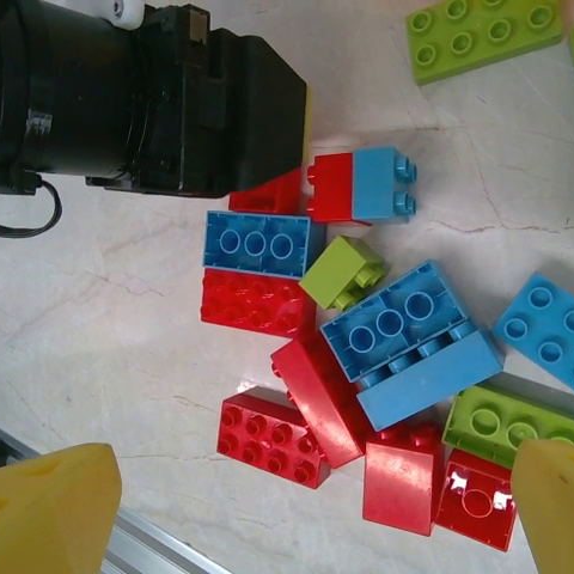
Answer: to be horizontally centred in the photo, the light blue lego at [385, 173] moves left.
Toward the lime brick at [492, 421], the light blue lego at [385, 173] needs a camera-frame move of 2.0 inches right, 4.4 inches down and 0.2 inches forward.
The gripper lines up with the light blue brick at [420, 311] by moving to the right.
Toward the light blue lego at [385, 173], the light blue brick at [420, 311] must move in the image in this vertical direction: up.
